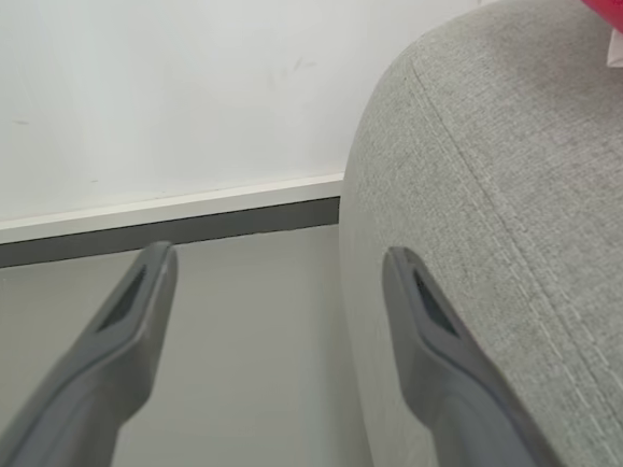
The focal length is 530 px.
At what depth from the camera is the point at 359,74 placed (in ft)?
1.795

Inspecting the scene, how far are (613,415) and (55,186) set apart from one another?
2.023ft

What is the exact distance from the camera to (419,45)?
0.278 m

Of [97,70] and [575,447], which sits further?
[97,70]

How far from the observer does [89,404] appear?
0.237ft

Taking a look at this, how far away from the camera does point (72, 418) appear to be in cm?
6.9

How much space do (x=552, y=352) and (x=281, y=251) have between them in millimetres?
519

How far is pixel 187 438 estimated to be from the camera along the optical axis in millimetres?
466

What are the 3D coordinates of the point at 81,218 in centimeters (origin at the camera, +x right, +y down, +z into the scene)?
(-28.1, -1.7, 62.0)

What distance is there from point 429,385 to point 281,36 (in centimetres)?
48.5

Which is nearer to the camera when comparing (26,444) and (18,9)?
(26,444)

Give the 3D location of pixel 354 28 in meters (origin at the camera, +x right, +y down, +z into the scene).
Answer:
(0.041, -0.202, 0.515)

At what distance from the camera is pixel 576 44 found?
0.205 meters

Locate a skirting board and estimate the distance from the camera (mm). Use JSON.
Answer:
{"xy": [29, 240], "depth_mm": 642}

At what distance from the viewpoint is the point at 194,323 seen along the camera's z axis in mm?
567

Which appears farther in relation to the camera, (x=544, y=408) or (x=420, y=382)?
(x=544, y=408)

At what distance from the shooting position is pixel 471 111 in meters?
0.209

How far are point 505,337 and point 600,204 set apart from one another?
46 mm
